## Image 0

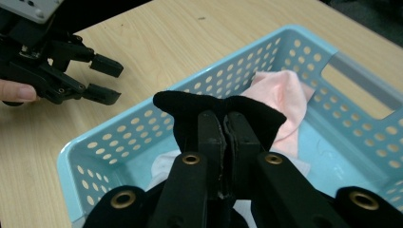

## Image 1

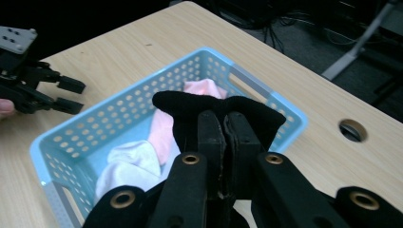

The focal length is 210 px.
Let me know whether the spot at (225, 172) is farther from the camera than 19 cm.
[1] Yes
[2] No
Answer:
2
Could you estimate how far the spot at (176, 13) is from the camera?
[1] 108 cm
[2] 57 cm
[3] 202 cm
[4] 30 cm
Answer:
2
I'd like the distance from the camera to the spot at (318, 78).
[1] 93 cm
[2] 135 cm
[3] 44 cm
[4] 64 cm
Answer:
3
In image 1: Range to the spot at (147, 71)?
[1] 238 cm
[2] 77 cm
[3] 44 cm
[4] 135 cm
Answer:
3
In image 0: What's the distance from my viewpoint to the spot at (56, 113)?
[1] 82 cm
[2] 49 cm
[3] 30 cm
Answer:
3
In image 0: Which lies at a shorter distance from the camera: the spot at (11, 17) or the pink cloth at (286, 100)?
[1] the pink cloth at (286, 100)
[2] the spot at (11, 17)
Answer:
2
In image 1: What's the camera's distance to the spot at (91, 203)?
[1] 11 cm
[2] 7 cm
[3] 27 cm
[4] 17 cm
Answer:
3
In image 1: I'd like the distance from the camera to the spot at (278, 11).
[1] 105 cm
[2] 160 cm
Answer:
2
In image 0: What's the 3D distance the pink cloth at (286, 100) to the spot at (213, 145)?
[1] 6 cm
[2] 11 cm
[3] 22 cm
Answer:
3
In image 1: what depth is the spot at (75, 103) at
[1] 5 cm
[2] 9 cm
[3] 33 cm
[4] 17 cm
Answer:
3
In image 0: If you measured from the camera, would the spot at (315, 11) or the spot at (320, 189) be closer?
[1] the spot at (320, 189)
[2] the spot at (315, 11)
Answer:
1
